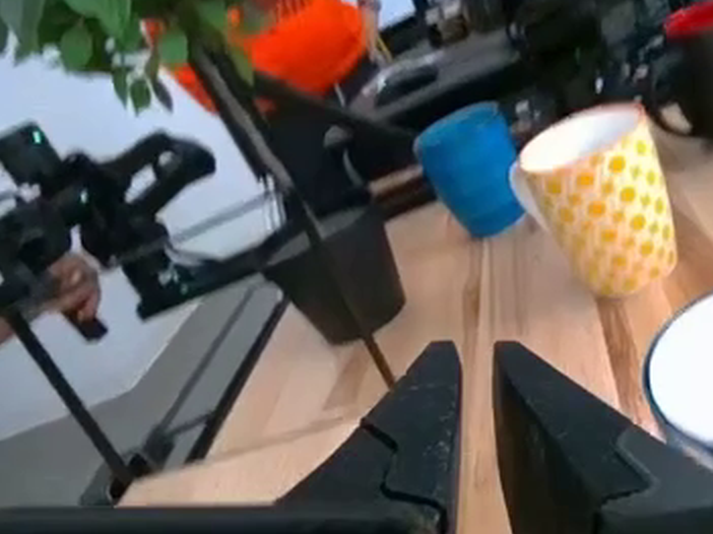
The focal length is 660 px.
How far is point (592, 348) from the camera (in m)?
0.409
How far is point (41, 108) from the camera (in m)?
2.487
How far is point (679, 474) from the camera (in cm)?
6.4
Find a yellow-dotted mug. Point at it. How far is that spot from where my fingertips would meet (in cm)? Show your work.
Where the fingertips would meet: at (483, 368), depth ≈ 10.9 cm
Yellow-dotted mug: at (590, 189), depth ≈ 39.9 cm
Forward = object depth - fingertip depth = 39.9 - 10.9 = 29.0 cm
Right of the fingertips ≈ 9.2 cm
Down from the fingertips ≈ -5.8 cm
Distance = √(forward² + right² + down²) = √(29.0² + 9.2² + (-5.8)²) = 31.0 cm
